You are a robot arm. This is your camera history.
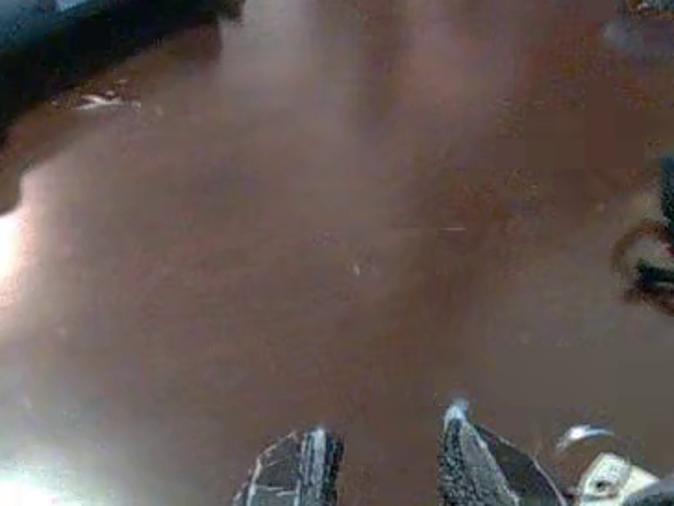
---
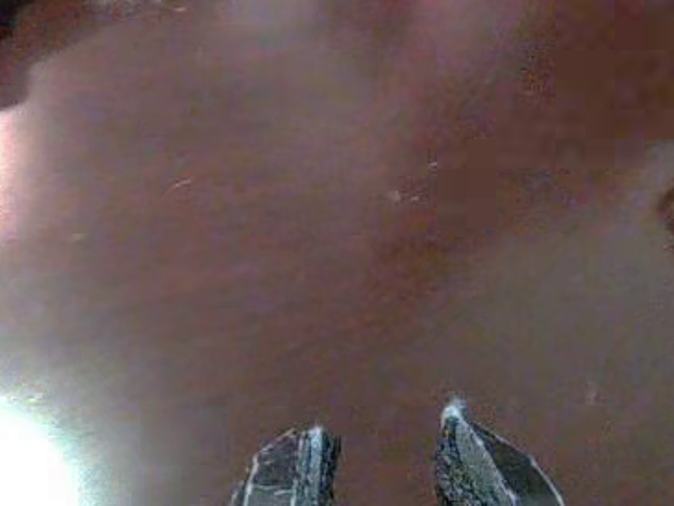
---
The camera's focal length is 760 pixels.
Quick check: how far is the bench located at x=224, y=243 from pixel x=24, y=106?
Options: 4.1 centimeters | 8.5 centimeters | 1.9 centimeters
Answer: 8.5 centimeters
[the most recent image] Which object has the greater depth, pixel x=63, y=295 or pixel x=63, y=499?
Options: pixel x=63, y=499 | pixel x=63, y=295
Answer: pixel x=63, y=295
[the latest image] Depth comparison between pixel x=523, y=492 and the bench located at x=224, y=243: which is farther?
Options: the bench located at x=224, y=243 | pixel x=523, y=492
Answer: the bench located at x=224, y=243
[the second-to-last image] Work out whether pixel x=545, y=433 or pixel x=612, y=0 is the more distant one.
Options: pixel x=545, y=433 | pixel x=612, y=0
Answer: pixel x=612, y=0
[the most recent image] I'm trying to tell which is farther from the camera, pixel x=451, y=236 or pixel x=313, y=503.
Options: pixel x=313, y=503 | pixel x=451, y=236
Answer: pixel x=451, y=236
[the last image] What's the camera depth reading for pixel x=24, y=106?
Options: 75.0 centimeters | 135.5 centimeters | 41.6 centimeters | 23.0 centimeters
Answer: 23.0 centimeters
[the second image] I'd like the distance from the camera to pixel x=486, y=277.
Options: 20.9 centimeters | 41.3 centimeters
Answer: 20.9 centimeters
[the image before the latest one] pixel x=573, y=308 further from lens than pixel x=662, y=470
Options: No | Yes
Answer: Yes
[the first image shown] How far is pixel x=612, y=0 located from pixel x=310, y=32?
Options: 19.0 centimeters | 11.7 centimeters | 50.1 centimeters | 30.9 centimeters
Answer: 19.0 centimeters
